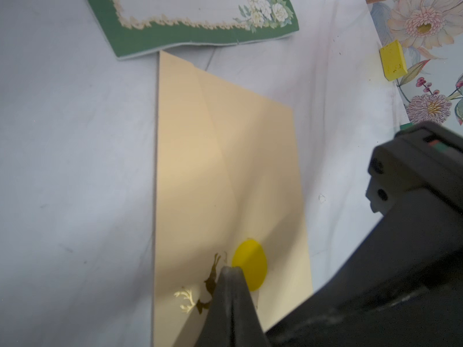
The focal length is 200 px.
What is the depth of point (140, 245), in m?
0.077
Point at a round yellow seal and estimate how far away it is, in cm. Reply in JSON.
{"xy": [249, 263], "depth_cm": 10.5}
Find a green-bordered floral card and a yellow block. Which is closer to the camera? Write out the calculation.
Green-bordered floral card: pixel (198, 27), depth ≈ 11.4 cm
Yellow block: pixel (393, 61), depth ≈ 38.2 cm
Compare the depths: 11.4 < 38.2
Closer: green-bordered floral card
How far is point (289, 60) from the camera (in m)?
0.173
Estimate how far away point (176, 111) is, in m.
0.094
